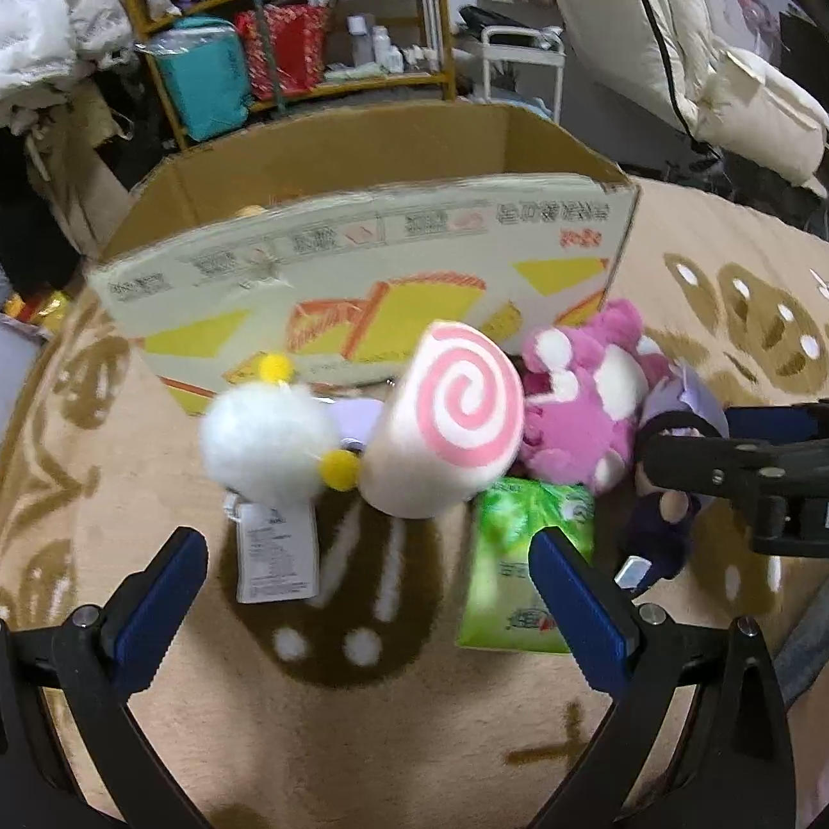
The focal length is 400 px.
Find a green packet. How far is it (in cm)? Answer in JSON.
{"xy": [507, 614], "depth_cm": 13.3}
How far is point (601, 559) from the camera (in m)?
0.160
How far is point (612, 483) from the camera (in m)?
0.152
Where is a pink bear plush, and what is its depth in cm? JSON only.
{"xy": [589, 377], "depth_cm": 15.7}
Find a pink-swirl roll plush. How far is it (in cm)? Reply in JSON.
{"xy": [446, 435], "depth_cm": 14.0}
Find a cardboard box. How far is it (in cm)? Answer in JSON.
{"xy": [500, 232], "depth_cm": 14.2}
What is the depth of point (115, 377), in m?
0.268
